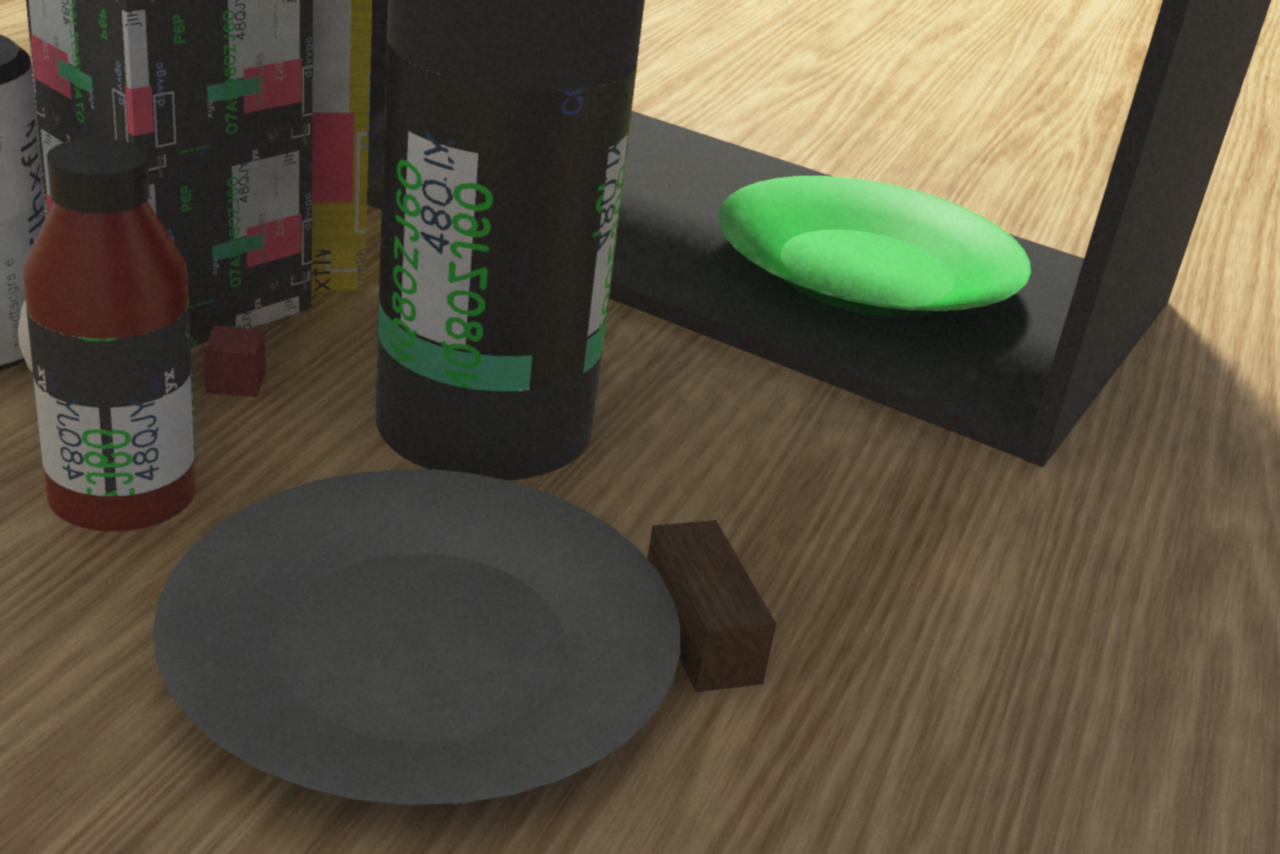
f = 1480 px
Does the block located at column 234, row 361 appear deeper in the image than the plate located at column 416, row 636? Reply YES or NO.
YES
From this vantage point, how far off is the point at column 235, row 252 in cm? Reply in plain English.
The z-distance from the camera to the point at column 235, row 252 is 61.8 centimetres.
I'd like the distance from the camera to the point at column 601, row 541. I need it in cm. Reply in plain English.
The point at column 601, row 541 sits 51.6 centimetres from the camera.
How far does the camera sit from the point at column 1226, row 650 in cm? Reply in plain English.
Measured from the camera, the point at column 1226, row 650 is 53.0 centimetres away.
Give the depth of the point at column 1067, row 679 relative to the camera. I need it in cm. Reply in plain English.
In camera coordinates, the point at column 1067, row 679 has a depth of 50.5 centimetres.
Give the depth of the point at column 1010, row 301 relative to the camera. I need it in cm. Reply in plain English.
The range from the camera to the point at column 1010, row 301 is 74.0 centimetres.
